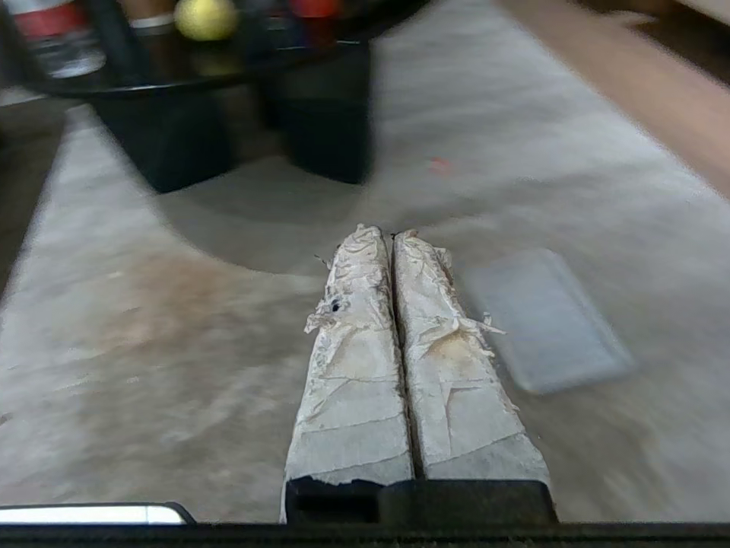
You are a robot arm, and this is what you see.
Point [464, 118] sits 132.6 cm from the camera.
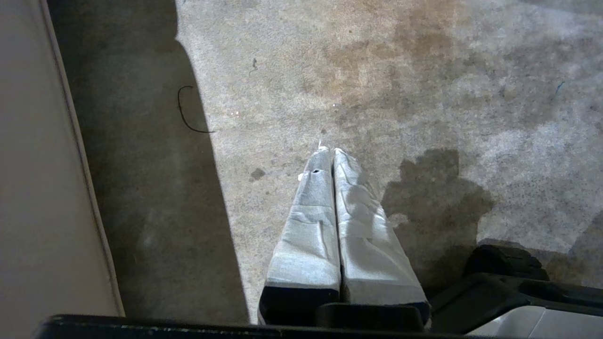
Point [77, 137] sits 38.4 cm from the camera.
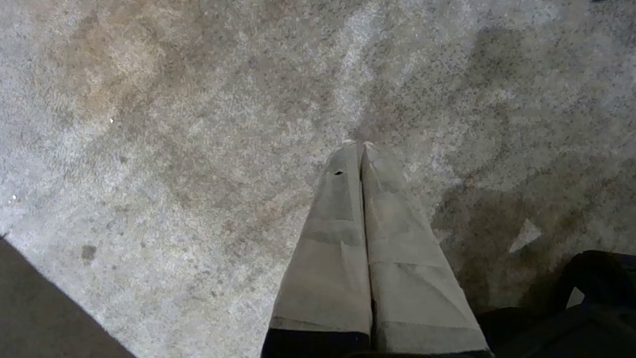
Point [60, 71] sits 47.4 cm from the camera.
